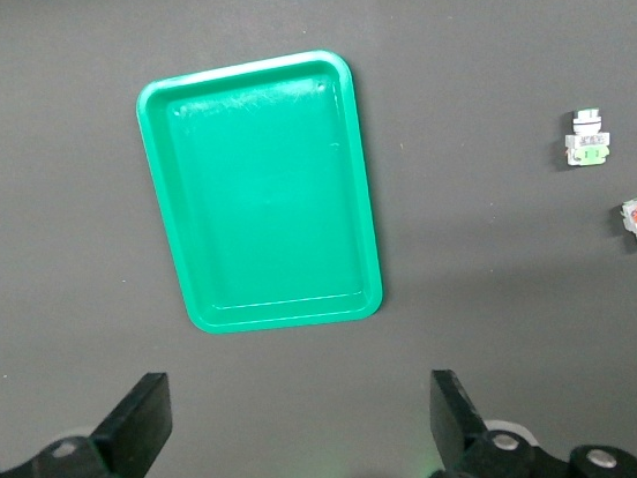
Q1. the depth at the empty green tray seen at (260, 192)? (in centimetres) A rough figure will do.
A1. Roughly 58 cm from the viewpoint.

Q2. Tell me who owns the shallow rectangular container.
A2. The photo can't tell me who owns it.

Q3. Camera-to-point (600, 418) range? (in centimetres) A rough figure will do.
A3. It's roughly 61 cm from the lens.

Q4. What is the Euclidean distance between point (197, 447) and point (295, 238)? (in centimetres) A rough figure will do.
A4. Looks like 39 cm.

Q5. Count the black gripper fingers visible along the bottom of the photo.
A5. Two fingers

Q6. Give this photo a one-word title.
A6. Tray

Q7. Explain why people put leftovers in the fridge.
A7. The cold slows the growth of bacteria, so the food stays safe to eat for longer.

